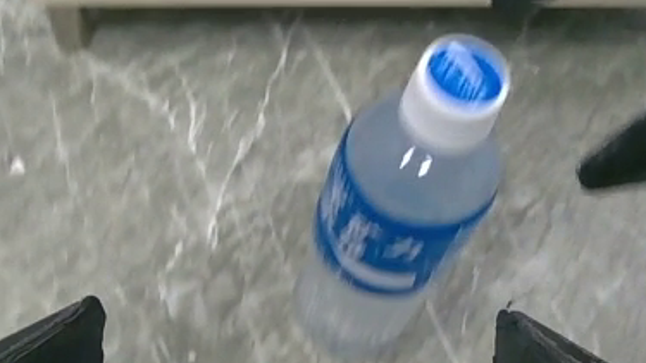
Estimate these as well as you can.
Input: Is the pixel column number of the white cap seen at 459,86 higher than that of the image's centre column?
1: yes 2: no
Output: 1
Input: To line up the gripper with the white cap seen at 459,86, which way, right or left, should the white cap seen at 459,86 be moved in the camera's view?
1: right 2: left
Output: 2
